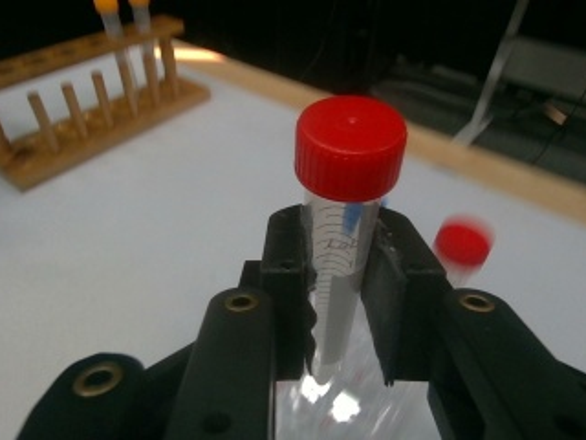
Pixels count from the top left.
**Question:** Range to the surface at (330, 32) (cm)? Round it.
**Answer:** 150

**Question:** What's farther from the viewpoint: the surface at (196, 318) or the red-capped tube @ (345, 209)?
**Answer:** surface at (196, 318)

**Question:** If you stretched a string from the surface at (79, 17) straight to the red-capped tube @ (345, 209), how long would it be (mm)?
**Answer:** 1320

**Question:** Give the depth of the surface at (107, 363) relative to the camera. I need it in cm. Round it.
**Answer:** 6

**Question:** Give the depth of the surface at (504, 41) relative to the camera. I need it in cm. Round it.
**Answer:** 142

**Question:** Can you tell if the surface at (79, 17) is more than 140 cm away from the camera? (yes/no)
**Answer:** no

